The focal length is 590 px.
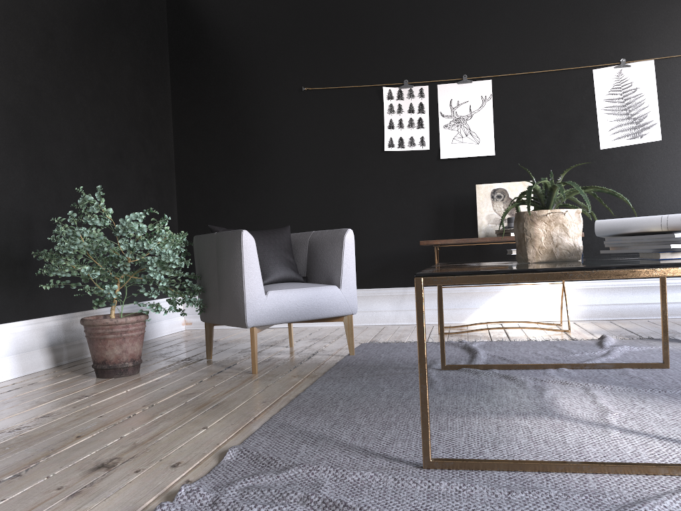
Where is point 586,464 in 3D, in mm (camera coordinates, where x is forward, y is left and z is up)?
(1596, -667, -532)

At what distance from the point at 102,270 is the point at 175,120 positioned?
2.24 m

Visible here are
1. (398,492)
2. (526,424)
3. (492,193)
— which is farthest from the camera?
(492,193)

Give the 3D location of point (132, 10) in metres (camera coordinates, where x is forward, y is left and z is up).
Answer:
(5.00, 1.77, 2.17)

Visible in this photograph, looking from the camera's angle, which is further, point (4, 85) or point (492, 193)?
point (492, 193)

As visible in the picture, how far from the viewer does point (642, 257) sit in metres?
1.98

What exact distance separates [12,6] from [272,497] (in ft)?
11.7

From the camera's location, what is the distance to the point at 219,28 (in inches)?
216

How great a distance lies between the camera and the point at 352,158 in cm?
527

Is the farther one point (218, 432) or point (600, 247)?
point (600, 247)

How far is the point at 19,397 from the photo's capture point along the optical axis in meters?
2.94

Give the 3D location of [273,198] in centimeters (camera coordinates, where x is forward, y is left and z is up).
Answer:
(543, 62, 63)

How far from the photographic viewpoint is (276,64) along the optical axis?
5394 millimetres

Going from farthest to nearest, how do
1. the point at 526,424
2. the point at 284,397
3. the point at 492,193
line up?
1. the point at 492,193
2. the point at 284,397
3. the point at 526,424

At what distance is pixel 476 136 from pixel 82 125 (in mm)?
3131

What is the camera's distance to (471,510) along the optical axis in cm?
140

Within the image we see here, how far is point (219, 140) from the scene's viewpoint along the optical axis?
18.1 ft

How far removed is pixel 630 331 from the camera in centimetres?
418

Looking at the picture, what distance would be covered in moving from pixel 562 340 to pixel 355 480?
2657 millimetres

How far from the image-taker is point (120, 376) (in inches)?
131

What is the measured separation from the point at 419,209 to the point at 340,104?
3.90 feet

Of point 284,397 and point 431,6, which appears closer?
point 284,397

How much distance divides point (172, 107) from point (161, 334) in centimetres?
215
